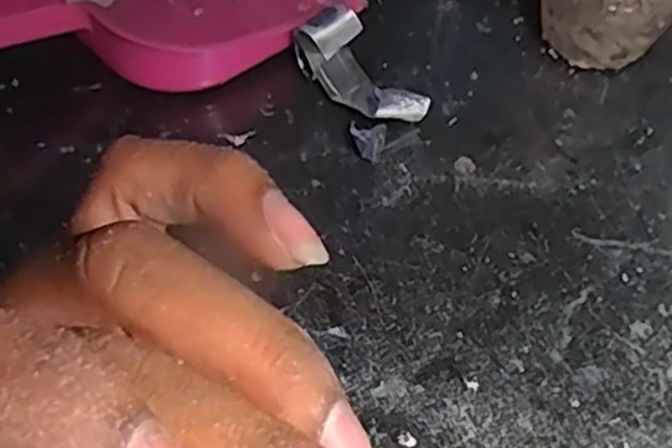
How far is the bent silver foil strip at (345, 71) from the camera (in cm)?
36.6
